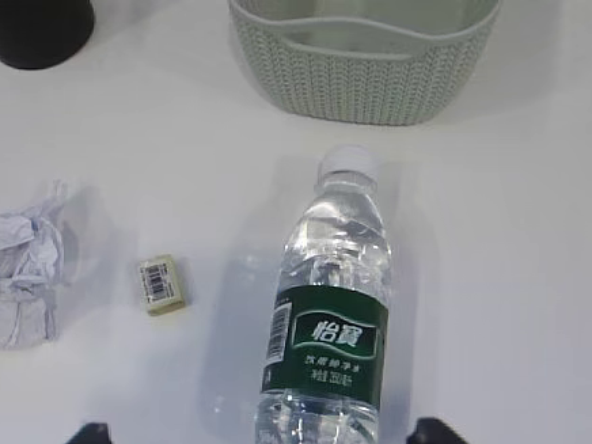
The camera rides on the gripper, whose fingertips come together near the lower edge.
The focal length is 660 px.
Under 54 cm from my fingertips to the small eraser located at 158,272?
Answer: Yes
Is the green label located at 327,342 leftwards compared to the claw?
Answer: No
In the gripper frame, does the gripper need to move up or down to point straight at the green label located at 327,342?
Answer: Down
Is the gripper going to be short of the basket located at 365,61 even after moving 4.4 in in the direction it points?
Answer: Yes
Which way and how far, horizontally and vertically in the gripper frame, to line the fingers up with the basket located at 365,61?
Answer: 6.4 cm right, 4.2 cm up
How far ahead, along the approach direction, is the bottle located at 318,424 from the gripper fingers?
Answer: 15.4 cm
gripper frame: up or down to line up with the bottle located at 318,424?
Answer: Down
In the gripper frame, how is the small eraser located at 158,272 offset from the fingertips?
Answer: 5.2 cm left, 7.3 cm down, 26.4 cm forward
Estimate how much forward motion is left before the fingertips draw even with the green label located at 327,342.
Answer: 17.8 cm
